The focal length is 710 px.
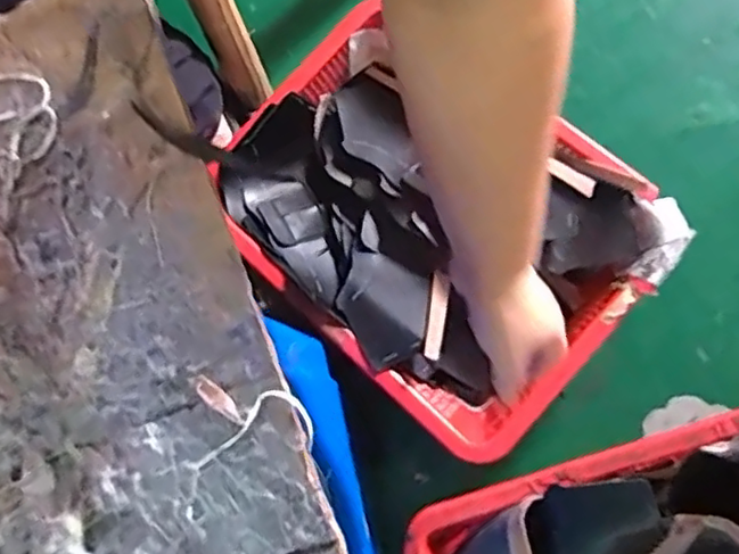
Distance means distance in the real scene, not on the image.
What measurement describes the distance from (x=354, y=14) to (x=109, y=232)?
0.487 m

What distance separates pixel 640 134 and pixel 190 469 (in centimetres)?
64.8

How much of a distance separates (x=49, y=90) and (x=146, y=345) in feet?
0.416

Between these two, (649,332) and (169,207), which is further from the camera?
(649,332)

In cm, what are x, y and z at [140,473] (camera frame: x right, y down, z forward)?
(-9.5, 8.1, 31.3)

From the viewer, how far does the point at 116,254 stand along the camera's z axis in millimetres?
316

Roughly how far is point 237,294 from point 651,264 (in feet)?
1.509

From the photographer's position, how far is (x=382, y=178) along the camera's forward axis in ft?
2.360

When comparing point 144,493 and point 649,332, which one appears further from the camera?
point 649,332

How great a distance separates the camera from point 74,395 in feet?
1.053

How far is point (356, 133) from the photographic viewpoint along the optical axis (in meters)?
0.732

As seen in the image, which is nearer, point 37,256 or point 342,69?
point 37,256

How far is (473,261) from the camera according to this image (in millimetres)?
430

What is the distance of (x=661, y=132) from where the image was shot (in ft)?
2.537

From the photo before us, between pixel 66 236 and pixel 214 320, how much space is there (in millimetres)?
80

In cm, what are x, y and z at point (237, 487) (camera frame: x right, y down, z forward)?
(-5.3, 8.5, 30.3)

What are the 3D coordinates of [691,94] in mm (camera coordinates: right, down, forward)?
(361, -205, 768)

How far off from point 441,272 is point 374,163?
13.3 cm

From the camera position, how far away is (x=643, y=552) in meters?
0.591

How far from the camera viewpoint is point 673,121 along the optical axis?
77.2 centimetres

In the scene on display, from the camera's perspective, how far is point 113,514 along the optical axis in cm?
32.0
